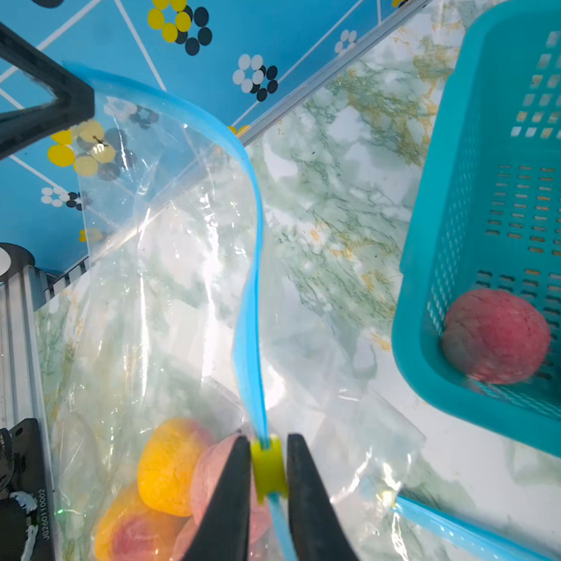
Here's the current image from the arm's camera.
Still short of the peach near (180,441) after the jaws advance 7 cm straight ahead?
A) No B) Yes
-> B) Yes
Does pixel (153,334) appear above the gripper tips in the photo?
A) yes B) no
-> A) yes
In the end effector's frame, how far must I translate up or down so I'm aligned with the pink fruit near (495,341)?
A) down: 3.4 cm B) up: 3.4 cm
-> A) down: 3.4 cm
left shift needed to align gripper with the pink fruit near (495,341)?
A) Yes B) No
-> B) No
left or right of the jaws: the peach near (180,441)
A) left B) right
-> A) left
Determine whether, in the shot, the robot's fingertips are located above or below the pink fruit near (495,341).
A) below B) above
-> A) below
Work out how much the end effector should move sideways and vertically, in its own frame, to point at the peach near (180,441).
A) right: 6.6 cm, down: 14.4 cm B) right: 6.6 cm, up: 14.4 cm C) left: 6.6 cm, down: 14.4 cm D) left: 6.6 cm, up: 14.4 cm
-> C) left: 6.6 cm, down: 14.4 cm
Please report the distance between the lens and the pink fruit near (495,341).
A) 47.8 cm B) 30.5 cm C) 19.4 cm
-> C) 19.4 cm
